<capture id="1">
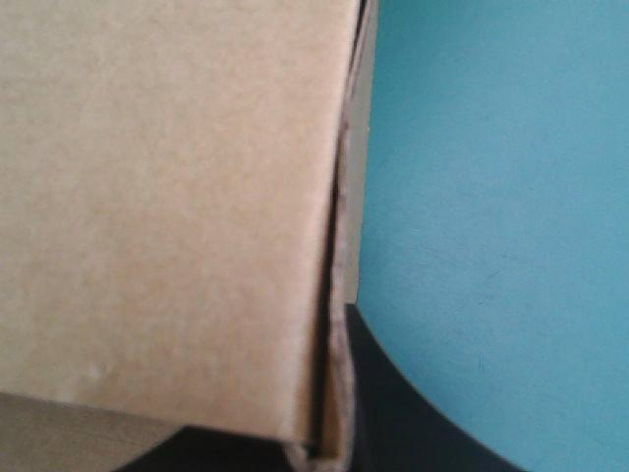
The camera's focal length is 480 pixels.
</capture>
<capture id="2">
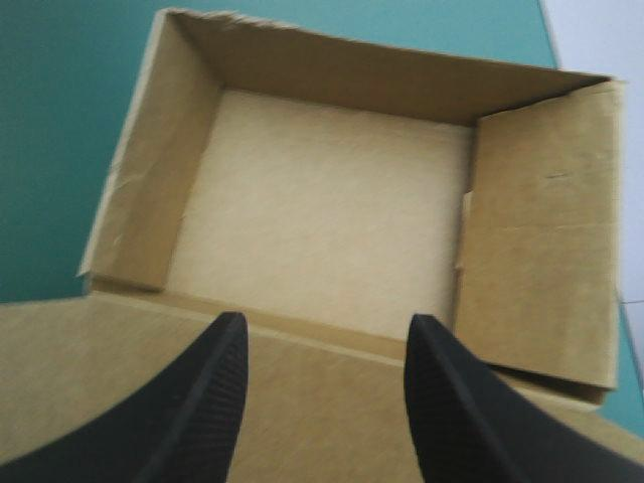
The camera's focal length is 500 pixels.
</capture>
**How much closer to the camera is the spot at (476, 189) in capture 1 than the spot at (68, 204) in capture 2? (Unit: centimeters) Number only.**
14.5

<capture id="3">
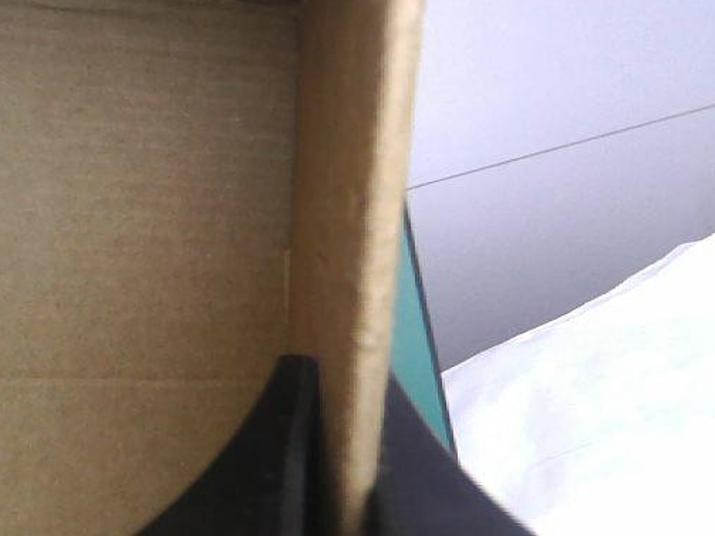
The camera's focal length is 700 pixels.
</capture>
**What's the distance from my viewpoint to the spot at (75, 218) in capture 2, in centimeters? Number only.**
39.8

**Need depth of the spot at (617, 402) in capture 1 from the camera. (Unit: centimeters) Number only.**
22.2

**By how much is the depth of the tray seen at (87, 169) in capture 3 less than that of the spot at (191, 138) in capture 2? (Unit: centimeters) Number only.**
21.0

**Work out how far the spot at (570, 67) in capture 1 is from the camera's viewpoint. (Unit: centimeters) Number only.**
26.5

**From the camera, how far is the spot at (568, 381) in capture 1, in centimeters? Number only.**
22.8

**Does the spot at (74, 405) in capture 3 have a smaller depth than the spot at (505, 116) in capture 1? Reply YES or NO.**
YES

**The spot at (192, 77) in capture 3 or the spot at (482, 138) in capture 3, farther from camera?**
spot at (482, 138) in capture 3

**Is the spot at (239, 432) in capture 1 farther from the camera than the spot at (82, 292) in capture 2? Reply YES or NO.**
NO

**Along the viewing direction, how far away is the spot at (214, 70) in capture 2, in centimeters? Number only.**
39.2

